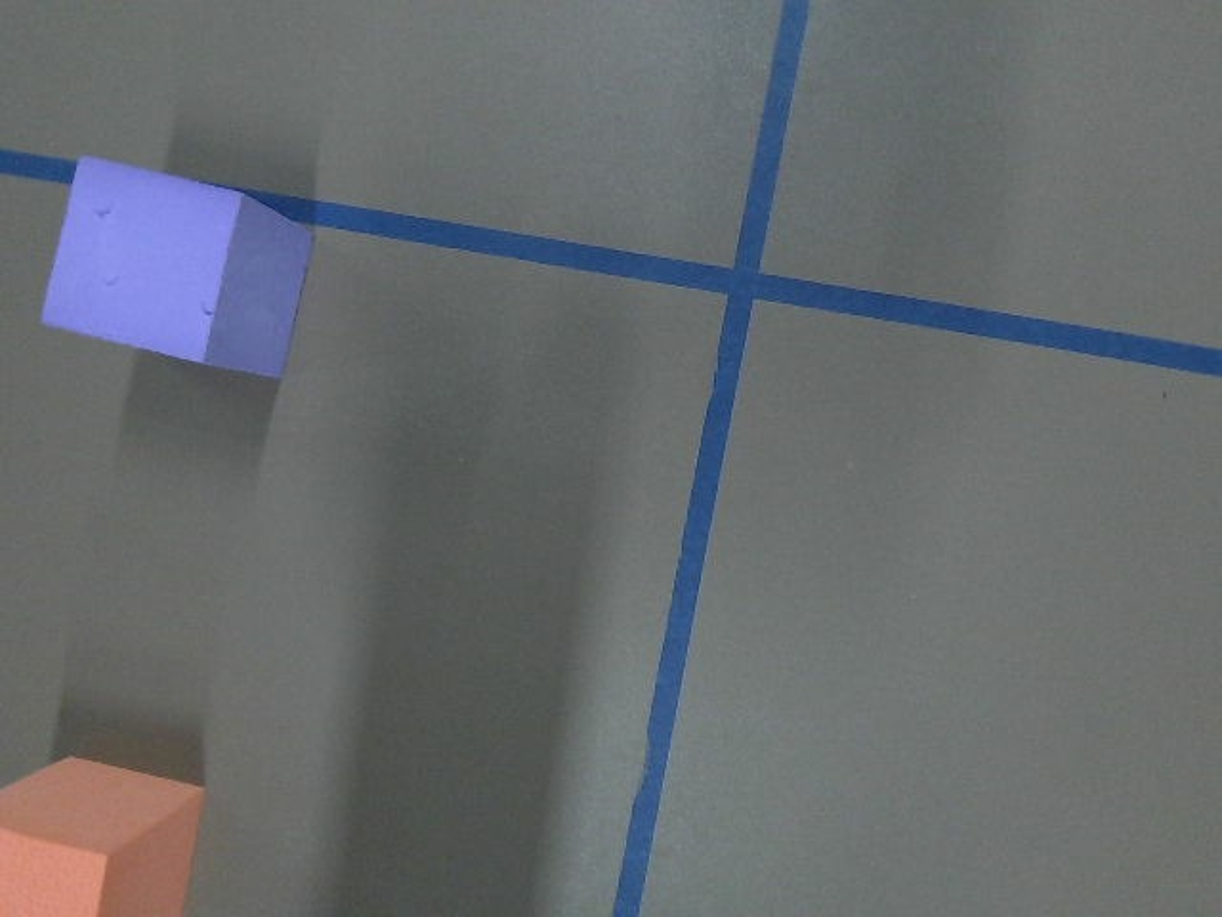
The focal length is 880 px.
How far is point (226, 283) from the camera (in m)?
0.303
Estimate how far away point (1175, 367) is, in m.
0.336
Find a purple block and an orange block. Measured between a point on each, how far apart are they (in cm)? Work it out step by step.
Purple block: pixel (176, 289), depth: about 30.1 cm
Orange block: pixel (84, 841), depth: about 30.6 cm
Difference in the image plane: about 19.5 cm
Depth difference = 30.6 - 30.1 = 0.5 cm
Distance = sqrt(difference in the image plane^2 + depth difference^2) = sqrt(19.5^2 + 0.5^2) = 19.5 cm
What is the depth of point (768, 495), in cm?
34.7
